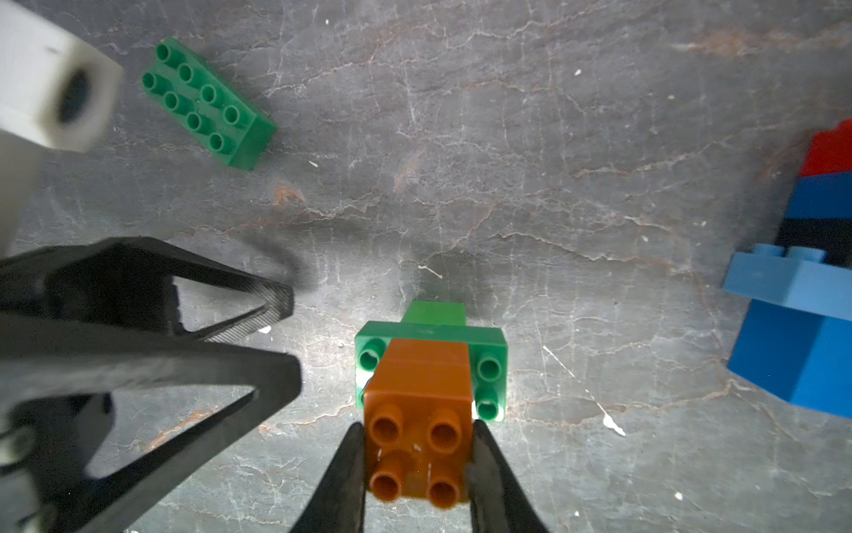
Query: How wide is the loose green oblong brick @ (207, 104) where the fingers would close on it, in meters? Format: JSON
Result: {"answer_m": 0.031}
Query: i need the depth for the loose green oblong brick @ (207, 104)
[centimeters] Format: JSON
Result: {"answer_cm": 15.8}
